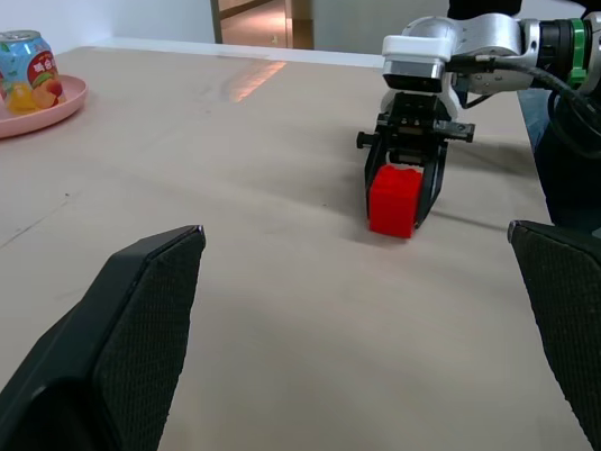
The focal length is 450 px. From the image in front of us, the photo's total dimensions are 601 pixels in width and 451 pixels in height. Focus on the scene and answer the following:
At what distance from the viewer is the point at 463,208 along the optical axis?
357 millimetres

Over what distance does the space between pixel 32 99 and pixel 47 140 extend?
4.9 centimetres

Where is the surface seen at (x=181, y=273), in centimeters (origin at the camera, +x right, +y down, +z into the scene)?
(-2.3, 0.9, 8.8)

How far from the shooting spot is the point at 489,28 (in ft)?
1.126

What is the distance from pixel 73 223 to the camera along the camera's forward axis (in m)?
0.349

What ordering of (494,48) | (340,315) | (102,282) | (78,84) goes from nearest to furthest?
(102,282) → (340,315) → (494,48) → (78,84)

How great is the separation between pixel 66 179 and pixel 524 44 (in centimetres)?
41.3

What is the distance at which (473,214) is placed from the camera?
0.348 m

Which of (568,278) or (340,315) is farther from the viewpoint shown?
(340,315)

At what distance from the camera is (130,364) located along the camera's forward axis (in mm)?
67

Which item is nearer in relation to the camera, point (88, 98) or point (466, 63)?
point (466, 63)

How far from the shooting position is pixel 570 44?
13.41 inches

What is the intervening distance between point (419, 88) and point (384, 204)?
8.8cm

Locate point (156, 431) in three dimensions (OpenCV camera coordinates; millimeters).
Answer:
(-24, 34, 75)

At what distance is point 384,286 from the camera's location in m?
0.281

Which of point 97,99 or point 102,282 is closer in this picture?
point 102,282

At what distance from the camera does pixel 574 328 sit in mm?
75

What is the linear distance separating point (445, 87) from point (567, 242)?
0.869 ft

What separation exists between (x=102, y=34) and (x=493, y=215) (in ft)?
2.745

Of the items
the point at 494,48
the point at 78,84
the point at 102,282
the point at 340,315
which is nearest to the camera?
the point at 102,282

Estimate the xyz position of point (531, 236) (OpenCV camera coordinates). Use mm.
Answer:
(49, 2, 91)

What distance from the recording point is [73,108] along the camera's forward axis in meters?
0.521

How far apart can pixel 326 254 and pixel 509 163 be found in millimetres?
228
